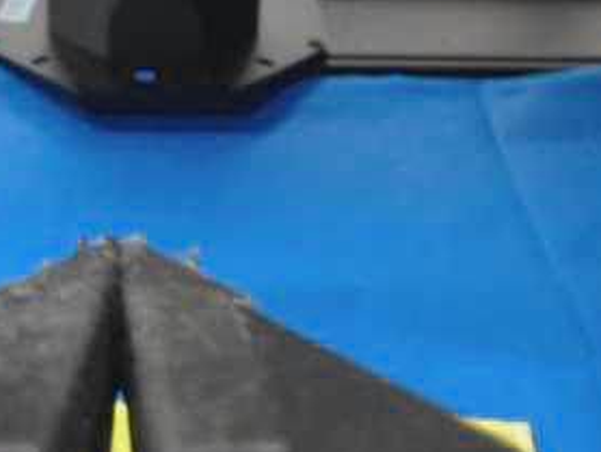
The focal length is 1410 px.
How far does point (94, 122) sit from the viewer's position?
2.587ft

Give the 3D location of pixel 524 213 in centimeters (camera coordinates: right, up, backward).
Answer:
(11.3, 0.7, -73.2)

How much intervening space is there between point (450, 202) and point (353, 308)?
113 millimetres

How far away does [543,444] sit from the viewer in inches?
3.61

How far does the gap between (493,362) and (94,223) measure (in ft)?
0.684

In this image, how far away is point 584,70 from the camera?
2.884ft

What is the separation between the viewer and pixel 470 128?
0.805m

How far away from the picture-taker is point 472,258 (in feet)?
2.266

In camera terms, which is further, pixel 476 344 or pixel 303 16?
pixel 303 16

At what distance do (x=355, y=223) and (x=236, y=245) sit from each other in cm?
6.4

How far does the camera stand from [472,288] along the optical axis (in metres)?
0.669

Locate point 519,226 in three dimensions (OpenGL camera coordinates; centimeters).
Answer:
(10.9, 0.0, -71.9)

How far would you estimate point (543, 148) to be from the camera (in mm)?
792

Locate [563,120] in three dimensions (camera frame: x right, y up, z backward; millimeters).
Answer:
(148, 60, -822)

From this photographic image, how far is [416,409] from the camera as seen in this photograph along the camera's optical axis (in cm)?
9.9

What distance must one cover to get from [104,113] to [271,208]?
134 millimetres

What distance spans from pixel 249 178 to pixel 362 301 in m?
0.121

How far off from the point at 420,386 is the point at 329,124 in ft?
2.301

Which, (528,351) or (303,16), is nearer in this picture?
(528,351)

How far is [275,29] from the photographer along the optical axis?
2.818 ft
